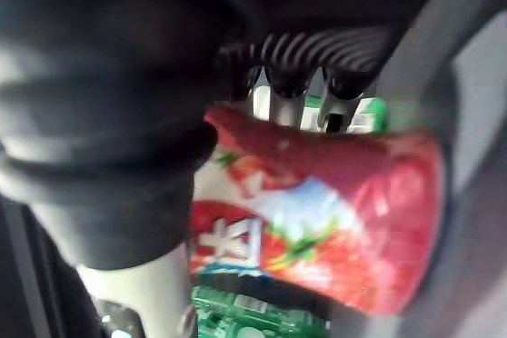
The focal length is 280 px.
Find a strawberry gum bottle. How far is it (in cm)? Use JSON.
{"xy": [334, 215], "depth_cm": 8.0}
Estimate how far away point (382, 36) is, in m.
0.068
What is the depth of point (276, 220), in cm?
8.2
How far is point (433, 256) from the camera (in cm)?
7.8
